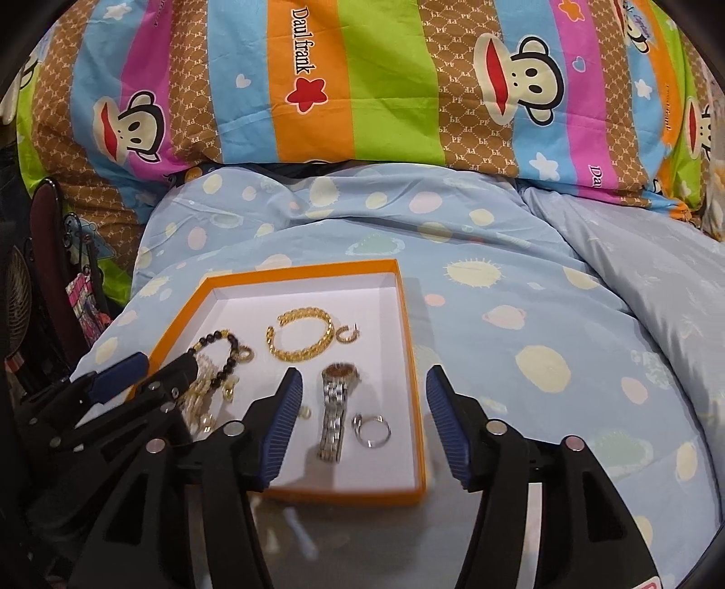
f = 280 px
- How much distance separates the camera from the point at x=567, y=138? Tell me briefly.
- That's 14.6 inches.
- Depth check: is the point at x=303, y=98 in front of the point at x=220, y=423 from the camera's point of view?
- No.
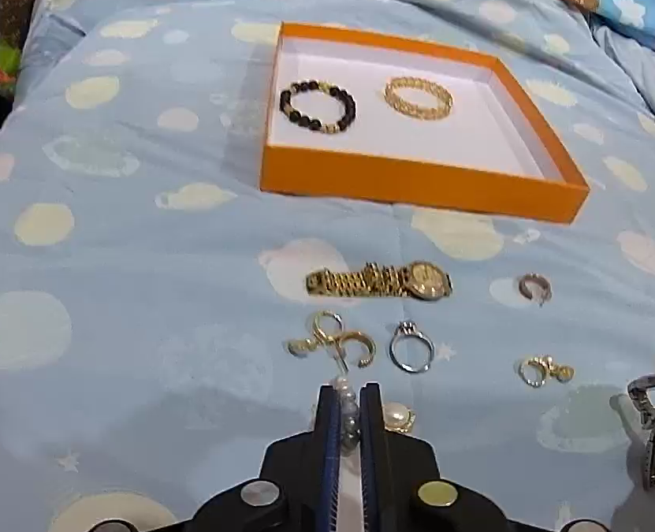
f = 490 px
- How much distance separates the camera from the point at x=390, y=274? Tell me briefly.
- That's 9.5 inches.
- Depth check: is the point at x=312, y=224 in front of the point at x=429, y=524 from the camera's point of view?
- No.
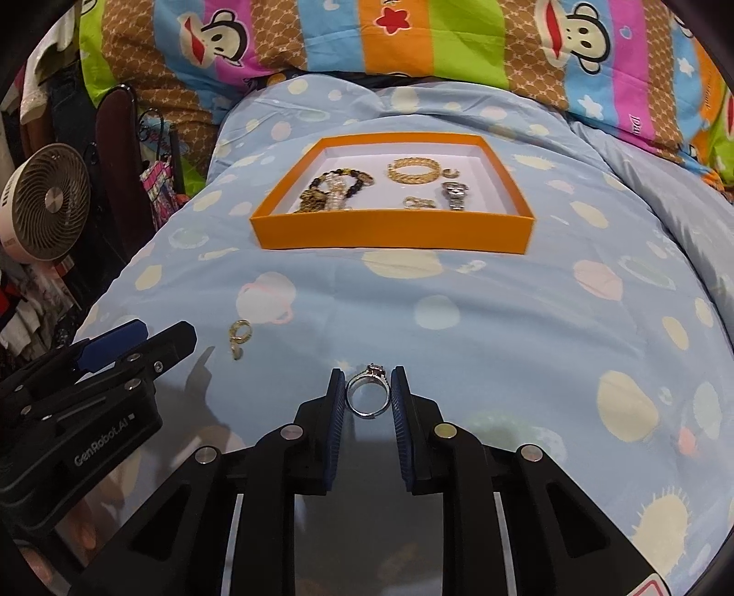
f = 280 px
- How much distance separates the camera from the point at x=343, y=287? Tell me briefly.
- That's 6.9 inches.
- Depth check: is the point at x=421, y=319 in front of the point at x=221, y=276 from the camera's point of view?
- Yes.
